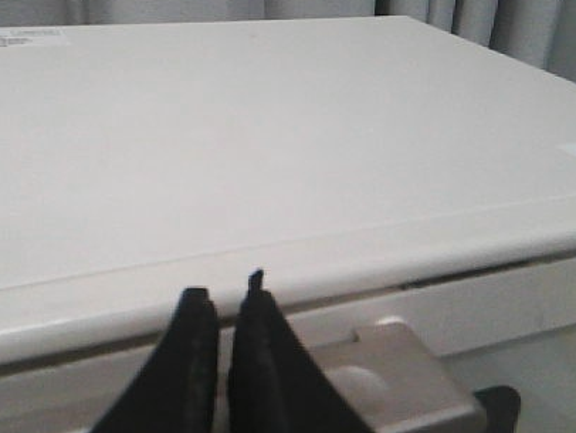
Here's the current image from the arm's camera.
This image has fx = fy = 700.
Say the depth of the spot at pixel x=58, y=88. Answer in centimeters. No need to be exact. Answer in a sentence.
I'd say 22cm.
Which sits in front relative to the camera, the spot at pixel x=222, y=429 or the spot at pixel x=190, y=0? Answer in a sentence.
The spot at pixel x=222, y=429 is the nearer one.
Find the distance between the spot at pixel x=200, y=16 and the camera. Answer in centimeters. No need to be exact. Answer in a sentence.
I'd estimate 44cm.
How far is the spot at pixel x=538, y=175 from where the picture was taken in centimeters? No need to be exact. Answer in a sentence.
It's roughly 20cm from the lens.
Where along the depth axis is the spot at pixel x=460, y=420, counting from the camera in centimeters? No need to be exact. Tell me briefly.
14cm.
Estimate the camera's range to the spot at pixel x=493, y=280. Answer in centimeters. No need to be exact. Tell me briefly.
Close to 16cm.
